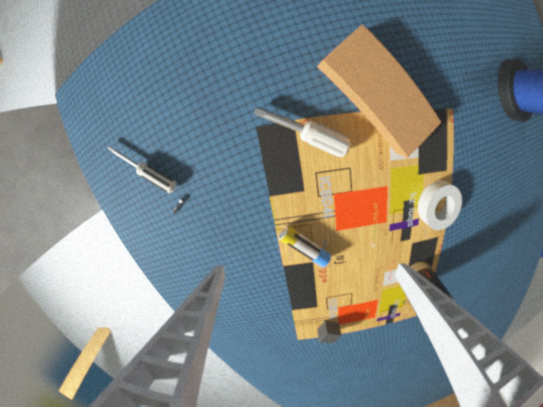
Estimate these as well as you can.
**Moving forward 200 millimeters along where it's aimed, does the hand stay short of the battery near (305, 246)?**
No

**how far is the bolt near (178, 205) in front of gripper along the direction its pointing
[mm]**
Roughly 131 millimeters ahead of the tips.

**how do i move the hand so it points straight at the box near (381, 91), left/right and up/down
[mm]**
71 millimeters right and 111 millimeters up, then it's aligned.

**Compute the displacement from the fingertips to the block near (329, 331) in the end-effector frame. [mm]**
The move is 60 millimeters right, 206 millimeters down and 111 millimeters forward.

**Gripper needs to go left or right to reach point (118, 32)?**
I'm going with left.

**how far ahead of the gripper tips is the screwdriver near (151, 174) along its axis
[mm]**
Estimated 120 millimeters.

**I want to point straight at the screwdriver near (151, 174). In my camera view, up or down?**
Head up to aim at the screwdriver near (151, 174).

